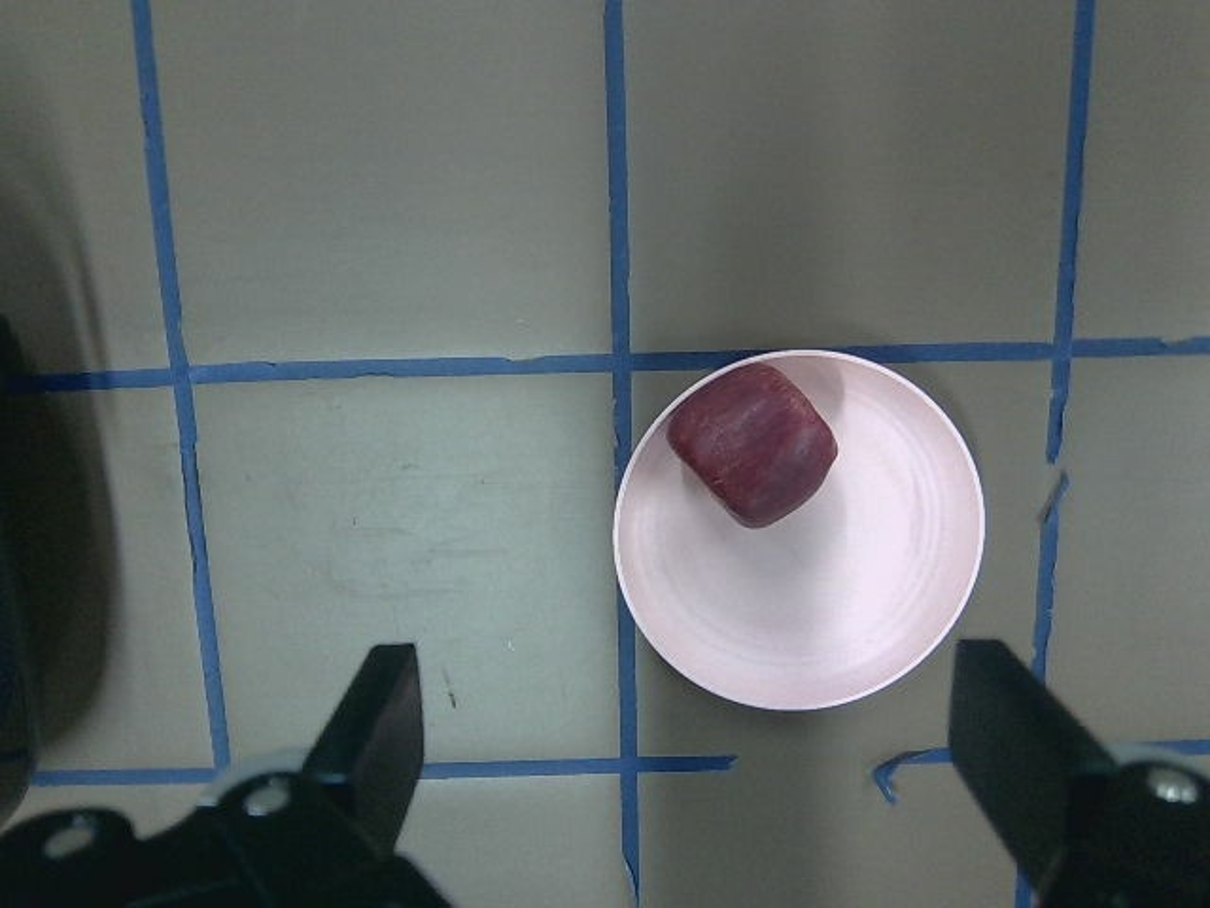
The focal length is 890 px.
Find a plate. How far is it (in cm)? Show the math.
Location: (813, 610)
Edge pixels: (613, 529), (984, 529)
Apparent size = 984 - 613 = 371 px
Actual size ≈ 19.7 cm
Distance = focal length · actual size / apparent size = 890 · 19.7 / 371 = 47.3 cm
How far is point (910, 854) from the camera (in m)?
0.533
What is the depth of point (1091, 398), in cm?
48.3
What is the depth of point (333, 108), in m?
0.453
